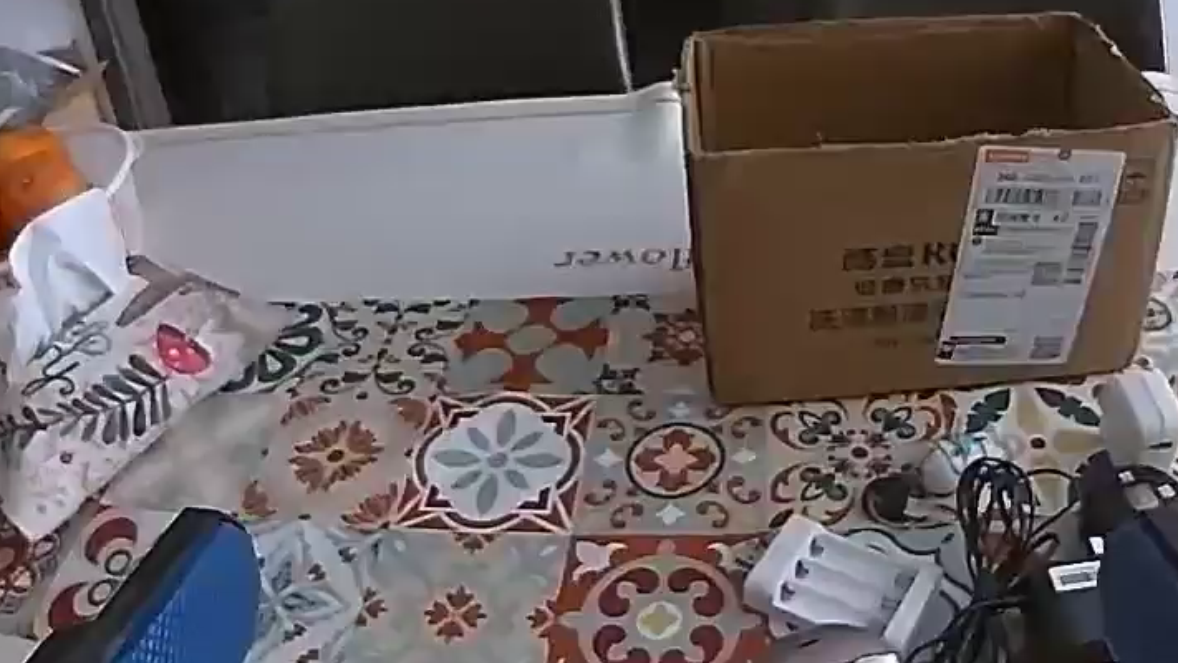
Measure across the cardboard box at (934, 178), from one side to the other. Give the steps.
Actual size ~ 20.3 cm
Edges: (923, 18), (949, 385)
Size in pixels = sqrt((949 - 923)**2 + (385 - 18)**2) = 368 px
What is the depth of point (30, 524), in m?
0.44
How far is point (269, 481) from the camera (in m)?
0.51
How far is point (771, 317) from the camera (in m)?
0.49
